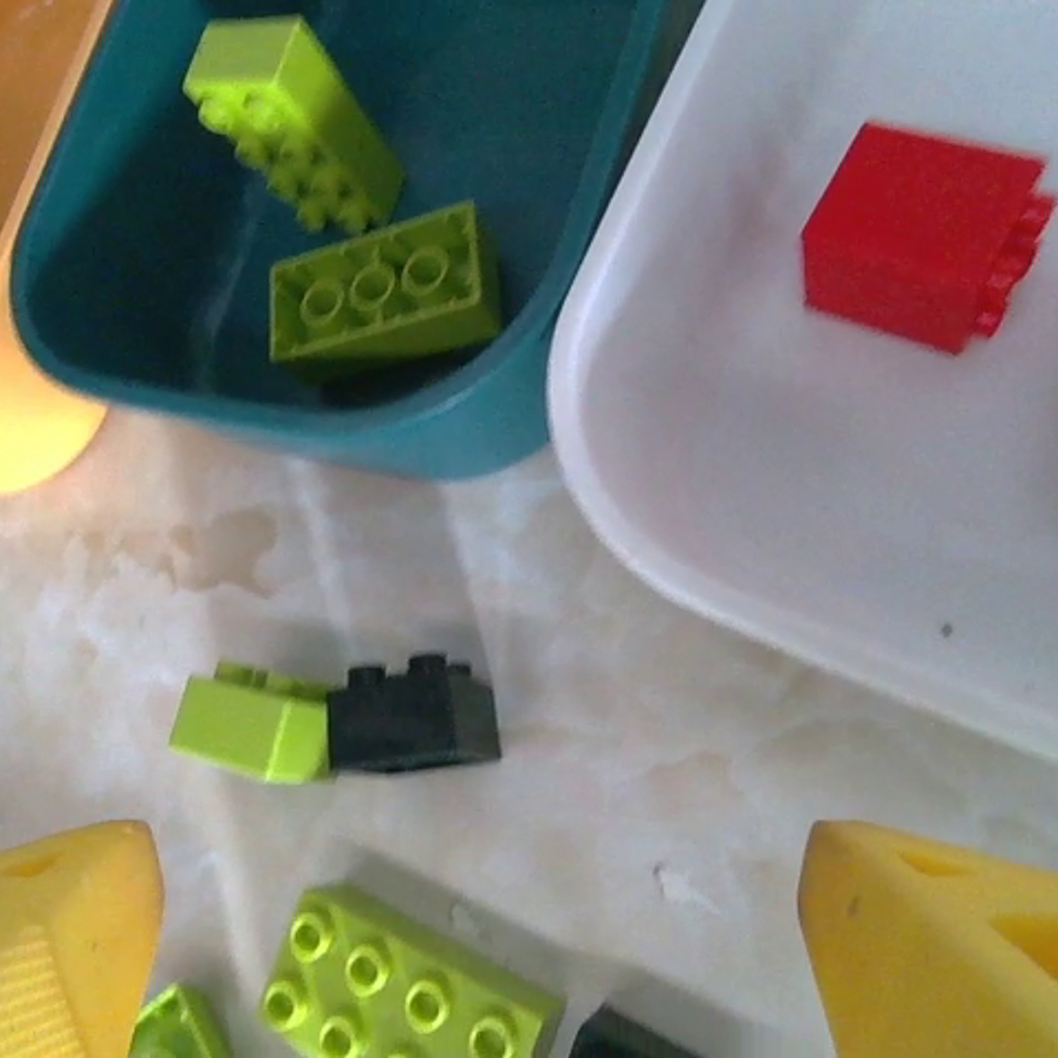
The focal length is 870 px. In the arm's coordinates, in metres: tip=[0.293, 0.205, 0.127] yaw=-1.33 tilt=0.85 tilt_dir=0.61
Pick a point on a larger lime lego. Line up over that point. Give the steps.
Larger lime lego: pixel (411, 992)
Going straight down, the gripper lands at: (672, 847)
Offset right in the image ≈ -0.053 m
Offset up in the image ≈ -0.029 m
Image right, in the arm's axes = (cos(yaw), sin(yaw)) = (cos(-1.33), sin(-1.33)) = (0.238, -0.971)
Image up, in the arm's axes = (-sin(yaw), cos(yaw)) = (0.971, 0.238)
Move = offset right × image right + offset up × image up = -0.053 × (0.238, -0.971) + (-0.029) × (0.971, 0.238) = (-0.041, 0.045) m
Target = tip + move = (0.293, 0.205) + (-0.041, 0.045) = (0.252, 0.250) m
Distance to move = √((-0.041)² + 0.045²) = 0.061 m
Lined up before moving (within 0.02 m)? 0.061 ≥ 0.02, so no
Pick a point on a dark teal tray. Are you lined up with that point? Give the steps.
Dark teal tray: pixel (521, 133)
Going straight down, the gripper lands at: (672, 847)
Offset right in the image ≈ -0.029 m
Offset up in the image ≈ 0.206 m
Image right, in the arm's axes = (cos(yaw), sin(yaw)) = (cos(-1.33), sin(-1.33)) = (0.238, -0.971)
Image up, in the arm's axes = (-sin(yaw), cos(yaw)) = (0.971, 0.238)
Move = offset right × image right + offset up × image up = -0.029 × (0.238, -0.971) + 0.206 × (0.971, 0.238) = (0.193, 0.077) m
Target = tip + move = (0.293, 0.205) + (0.193, 0.077) = (0.486, 0.282) m
Distance to move = √(0.193² + 0.077²) = 0.208 m
Lined up (within 0.02 m)? 0.208 ≥ 0.02, so no
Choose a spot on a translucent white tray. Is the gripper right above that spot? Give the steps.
Translucent white tray: pixel (763, 486)
Going straight down, the gripper lands at: (672, 847)
Offset right in the image ≈ 0.029 m
Offset up in the image ≈ 0.083 m
Image right, in the arm's axes = (cos(yaw), sin(yaw)) = (cos(-1.33), sin(-1.33)) = (0.238, -0.971)
Image up, in the arm's axes = (-sin(yaw), cos(yaw)) = (0.971, 0.238)
Move = offset right × image right + offset up × image up = 0.029 × (0.238, -0.971) + 0.083 × (0.971, 0.238) = (0.087, -0.008) m
Target = tip + move = (0.293, 0.205) + (0.087, -0.008) = (0.380, 0.197) m
Distance to move = √(0.087² + (-0.008)²) = 0.087 m
Lined up (within 0.02 m)? 0.087 ≥ 0.02, so no
